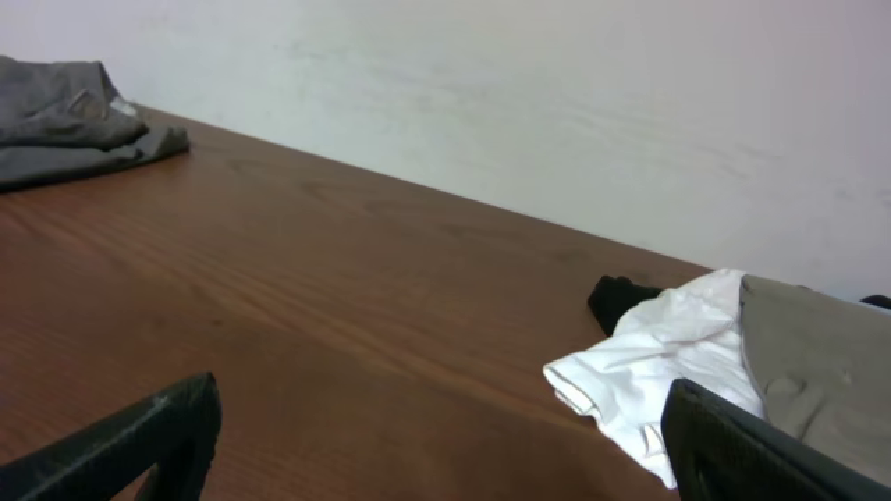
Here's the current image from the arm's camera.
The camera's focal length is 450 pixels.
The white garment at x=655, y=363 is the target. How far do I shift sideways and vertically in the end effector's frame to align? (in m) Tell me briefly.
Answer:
Go 0.163 meters to the right and 0.154 meters down.
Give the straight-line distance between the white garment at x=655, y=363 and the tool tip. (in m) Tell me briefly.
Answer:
That's about 0.306 meters.
